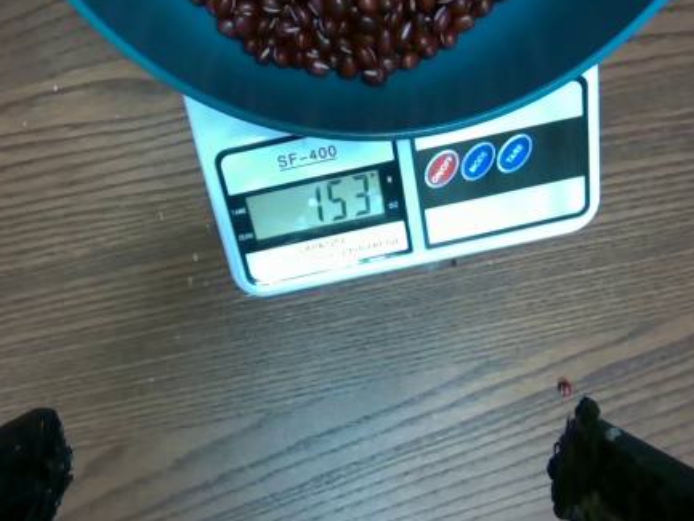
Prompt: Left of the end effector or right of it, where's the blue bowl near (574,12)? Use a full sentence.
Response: Horizontally, the blue bowl is offset from the gripper to the right.

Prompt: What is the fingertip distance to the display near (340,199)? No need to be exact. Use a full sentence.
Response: Right now, the display near (340,199) is 123 mm from the gripper tips.

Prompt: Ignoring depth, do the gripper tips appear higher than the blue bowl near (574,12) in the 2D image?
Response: No.

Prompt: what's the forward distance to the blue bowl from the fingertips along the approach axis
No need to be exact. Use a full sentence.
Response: The forward distance from the fingertips along the tool axis to the blue bowl is 80 mm.

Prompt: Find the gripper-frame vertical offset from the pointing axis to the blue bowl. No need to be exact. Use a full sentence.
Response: In the tool frame, the up-or-down offset from the tool line to the blue bowl is 70 mm up.

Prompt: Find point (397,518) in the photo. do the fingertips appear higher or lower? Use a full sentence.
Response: The fingertips are higher in the photo.

